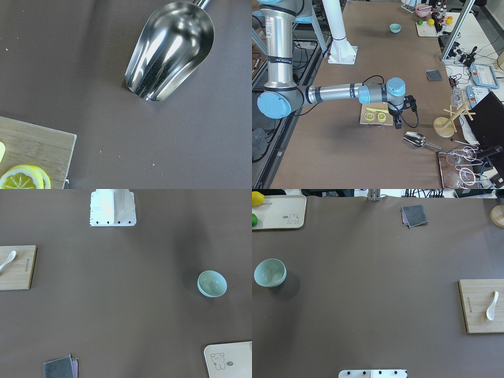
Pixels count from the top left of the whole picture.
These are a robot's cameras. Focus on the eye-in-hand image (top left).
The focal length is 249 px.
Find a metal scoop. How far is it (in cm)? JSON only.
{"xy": [171, 53], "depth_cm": 35.7}
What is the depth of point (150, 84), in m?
0.361
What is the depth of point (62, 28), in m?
0.380
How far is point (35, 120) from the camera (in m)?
0.367
